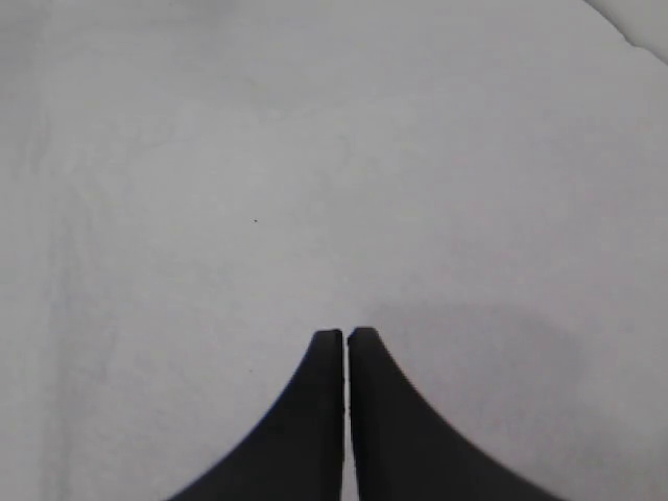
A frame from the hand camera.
the surface at (24, 140)–the surface at (38, 220) distance (millimeters)	71
the surface at (647, 392) camera range (millimeters)	211
camera depth of the surface at (109, 243) (millimeters)	259
distance camera to the surface at (601, 229) (millimeters)	268
